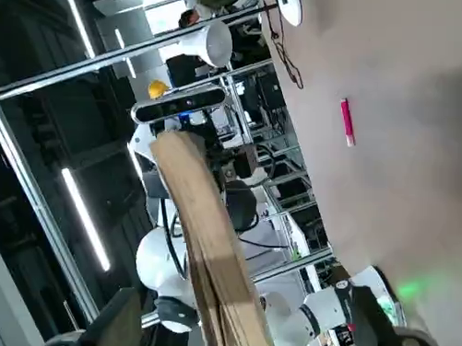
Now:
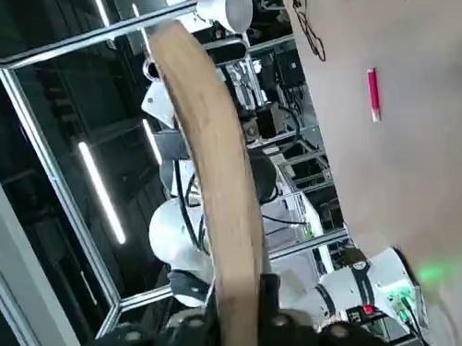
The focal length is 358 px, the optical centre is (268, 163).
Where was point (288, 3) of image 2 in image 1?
[266, 34]
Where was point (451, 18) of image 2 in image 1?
[408, 59]
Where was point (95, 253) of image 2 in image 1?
[80, 282]
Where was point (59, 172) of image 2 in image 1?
[43, 200]
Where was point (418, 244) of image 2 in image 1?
[395, 262]
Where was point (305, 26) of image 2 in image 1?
[283, 56]
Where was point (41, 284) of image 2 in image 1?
[22, 316]
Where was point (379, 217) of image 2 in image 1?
[359, 237]
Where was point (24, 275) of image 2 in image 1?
[4, 307]
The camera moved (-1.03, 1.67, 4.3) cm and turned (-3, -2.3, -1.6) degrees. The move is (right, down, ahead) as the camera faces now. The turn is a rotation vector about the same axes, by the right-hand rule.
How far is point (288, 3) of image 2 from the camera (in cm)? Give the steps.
Match in image 1: (266, 34)
Lens distortion: small
Corrected for the turn = (266, 34) rotated by (3, 2.3, 1.6) degrees = (284, 12)
Parallax in y = 12 - 3 = 9 px, too small to triangulate
Depth by eye ≈ 139.3 cm
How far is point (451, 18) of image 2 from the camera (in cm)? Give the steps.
Match in image 1: (408, 59)
Lens distortion: small
Corrected for the turn = (408, 59) rotated by (3, 2.3, 1.6) degrees = (431, 41)
Parallax in y = 41 - 18 = 23 px
Pixels from centre = 41 - 163 = -122 px
Depth = (focal length * move down - pixels from centre * move ahead) / parallax = (358 * 1.67 - (-122) * 4.3) / 23 = (597.86 - (-524.6)) / 23 = 1122.46 / 23 = 48.8 cm
